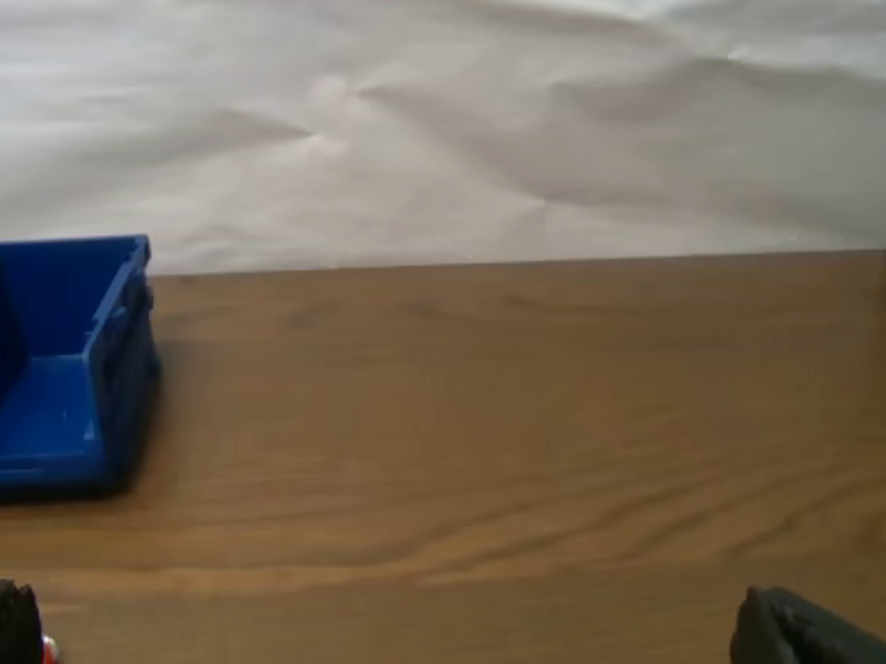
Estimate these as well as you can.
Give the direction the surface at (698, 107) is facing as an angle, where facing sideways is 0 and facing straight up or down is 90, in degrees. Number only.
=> 3
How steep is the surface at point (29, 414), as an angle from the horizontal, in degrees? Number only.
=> 1
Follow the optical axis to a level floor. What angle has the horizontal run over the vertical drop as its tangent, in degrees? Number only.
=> 62
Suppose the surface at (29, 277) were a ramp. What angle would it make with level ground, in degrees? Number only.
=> 88
